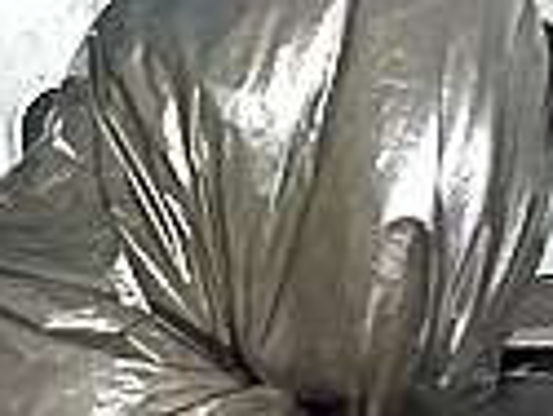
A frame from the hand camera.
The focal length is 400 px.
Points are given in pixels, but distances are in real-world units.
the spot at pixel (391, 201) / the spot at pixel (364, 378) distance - 5 centimetres.
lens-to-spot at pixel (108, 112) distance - 15 centimetres.
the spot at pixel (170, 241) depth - 13 centimetres.
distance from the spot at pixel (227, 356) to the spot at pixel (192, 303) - 2 centimetres.
